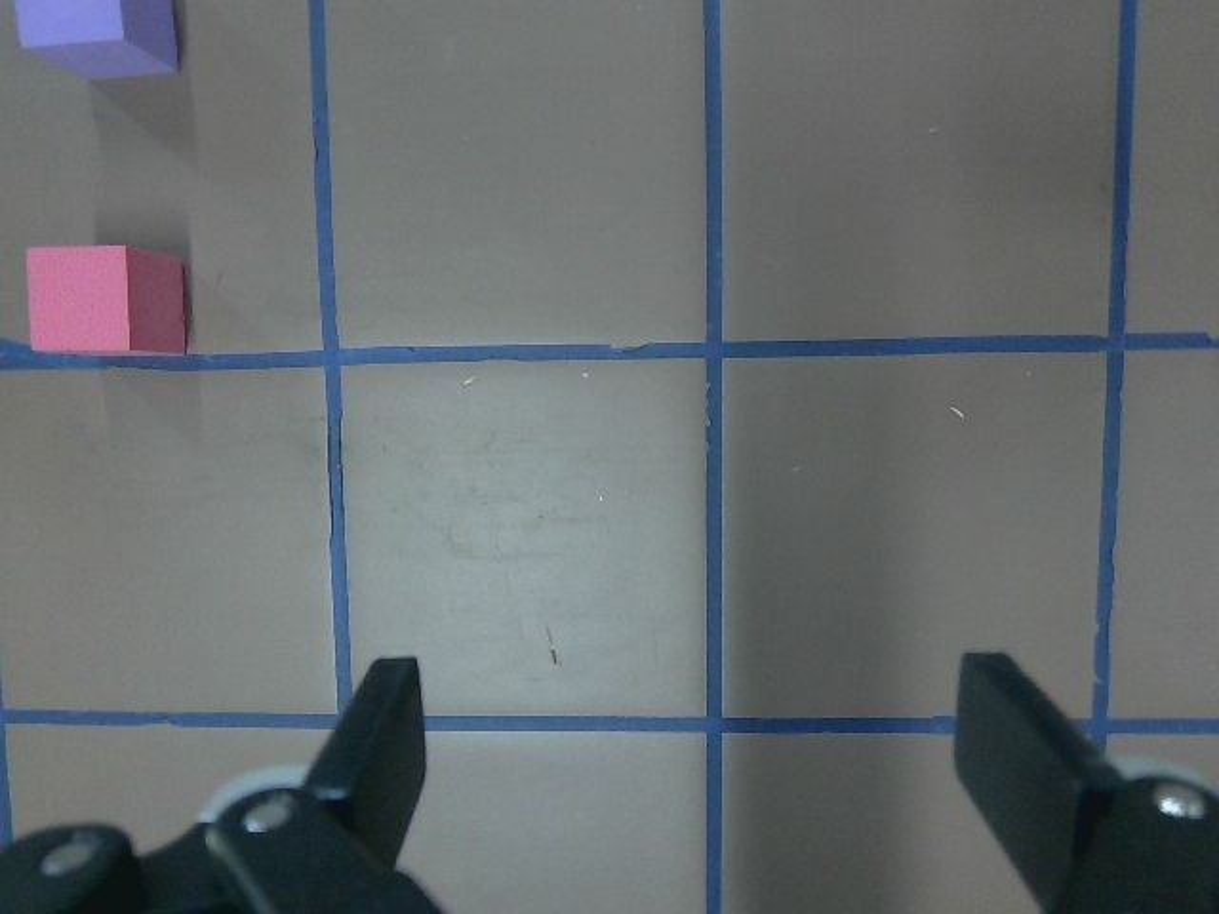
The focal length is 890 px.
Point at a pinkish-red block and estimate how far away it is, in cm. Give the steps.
Pixel: (103, 299)
Endpoints: (106, 246), (106, 353)
Size in the image = 353 - 246 = 107 px
Real size ≈ 6.0 cm
Distance = focal length * real size / size in the image = 890 * 6.0 / 107 = 49.9 cm
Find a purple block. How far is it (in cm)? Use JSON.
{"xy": [103, 39], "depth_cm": 49.9}
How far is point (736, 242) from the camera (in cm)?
54.1
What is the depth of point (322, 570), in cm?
57.5
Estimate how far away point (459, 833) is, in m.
0.586
